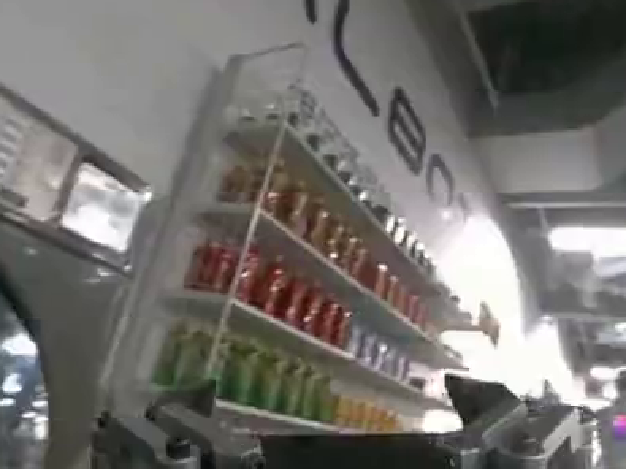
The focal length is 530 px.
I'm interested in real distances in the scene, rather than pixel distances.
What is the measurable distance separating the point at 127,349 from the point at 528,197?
4.70m

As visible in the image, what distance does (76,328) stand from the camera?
2.054ft

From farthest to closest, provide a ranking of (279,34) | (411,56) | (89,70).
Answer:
1. (411,56)
2. (279,34)
3. (89,70)

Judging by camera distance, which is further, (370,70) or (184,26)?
(370,70)

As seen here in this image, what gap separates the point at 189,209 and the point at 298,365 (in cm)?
79.6

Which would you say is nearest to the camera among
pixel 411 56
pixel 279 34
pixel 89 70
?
pixel 89 70

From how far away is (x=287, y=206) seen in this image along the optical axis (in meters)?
1.89

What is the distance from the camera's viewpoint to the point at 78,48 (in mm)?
1497

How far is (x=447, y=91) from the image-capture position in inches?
162.50

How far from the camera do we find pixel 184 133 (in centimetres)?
185.6

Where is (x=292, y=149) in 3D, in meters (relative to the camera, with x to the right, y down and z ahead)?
(-0.072, -0.290, 1.837)

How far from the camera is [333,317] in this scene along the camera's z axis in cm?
224.9

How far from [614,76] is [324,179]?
11.030ft

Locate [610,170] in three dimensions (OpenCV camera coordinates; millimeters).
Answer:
(2631, -563, 4657)

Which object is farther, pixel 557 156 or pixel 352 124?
pixel 557 156

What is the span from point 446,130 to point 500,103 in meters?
0.78

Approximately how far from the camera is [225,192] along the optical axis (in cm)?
184.9

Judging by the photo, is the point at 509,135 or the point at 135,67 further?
the point at 509,135

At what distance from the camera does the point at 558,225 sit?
6.03 metres

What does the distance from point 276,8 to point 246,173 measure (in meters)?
0.89

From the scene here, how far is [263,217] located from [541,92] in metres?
3.63

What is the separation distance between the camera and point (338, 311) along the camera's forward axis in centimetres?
228.7

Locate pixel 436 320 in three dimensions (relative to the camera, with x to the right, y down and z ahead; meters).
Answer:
(0.852, 0.597, 3.601)
